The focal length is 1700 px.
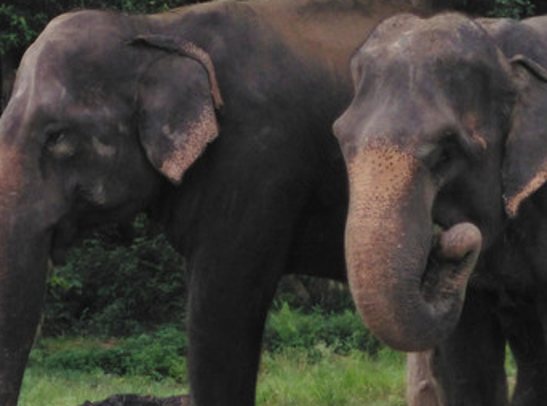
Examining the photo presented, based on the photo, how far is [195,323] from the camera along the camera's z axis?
328 inches

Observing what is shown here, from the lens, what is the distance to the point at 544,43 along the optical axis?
7.46 meters

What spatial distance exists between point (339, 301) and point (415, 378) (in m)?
8.00

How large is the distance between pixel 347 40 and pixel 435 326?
2.77m

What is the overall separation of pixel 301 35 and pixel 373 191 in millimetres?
2494

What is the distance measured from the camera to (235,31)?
8598 millimetres

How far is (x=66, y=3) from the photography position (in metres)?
16.2

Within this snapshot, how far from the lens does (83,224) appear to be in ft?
27.3

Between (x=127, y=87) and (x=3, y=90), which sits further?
(x=3, y=90)

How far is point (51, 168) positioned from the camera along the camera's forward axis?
318 inches

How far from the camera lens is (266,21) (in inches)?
342

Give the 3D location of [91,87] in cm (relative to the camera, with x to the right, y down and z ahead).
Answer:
(-88, -56, 820)

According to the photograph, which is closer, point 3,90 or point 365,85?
point 365,85

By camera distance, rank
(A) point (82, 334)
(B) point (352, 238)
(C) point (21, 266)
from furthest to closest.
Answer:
1. (A) point (82, 334)
2. (C) point (21, 266)
3. (B) point (352, 238)

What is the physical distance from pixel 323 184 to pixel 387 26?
160 centimetres

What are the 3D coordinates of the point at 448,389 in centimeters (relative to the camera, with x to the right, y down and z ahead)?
(81, 86, 783)

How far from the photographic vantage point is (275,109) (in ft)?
27.6

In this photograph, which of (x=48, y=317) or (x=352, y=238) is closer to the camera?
(x=352, y=238)

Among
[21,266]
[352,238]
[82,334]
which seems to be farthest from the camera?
[82,334]

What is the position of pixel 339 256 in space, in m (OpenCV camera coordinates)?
(0.35, 0.28, 8.89)

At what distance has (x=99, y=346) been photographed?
1830cm

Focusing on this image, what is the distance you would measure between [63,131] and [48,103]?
0.16 meters

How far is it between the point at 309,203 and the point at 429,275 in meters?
2.04
